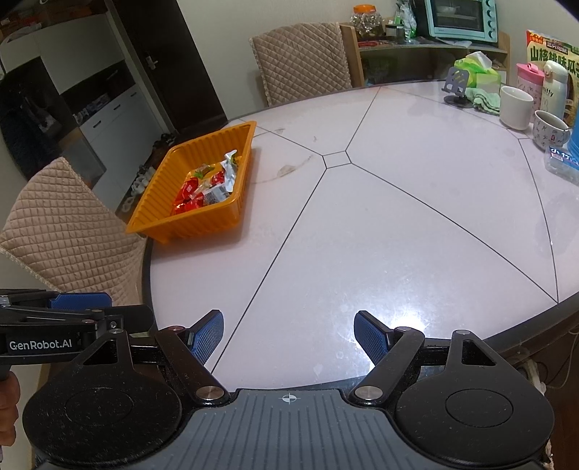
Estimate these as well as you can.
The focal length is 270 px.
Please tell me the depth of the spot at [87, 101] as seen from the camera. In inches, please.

68.6

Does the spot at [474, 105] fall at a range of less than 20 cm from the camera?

no

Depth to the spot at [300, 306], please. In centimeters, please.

31.0

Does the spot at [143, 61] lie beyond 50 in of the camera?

yes

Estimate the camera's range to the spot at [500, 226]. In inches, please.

11.6

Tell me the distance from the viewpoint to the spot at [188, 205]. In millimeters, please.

441

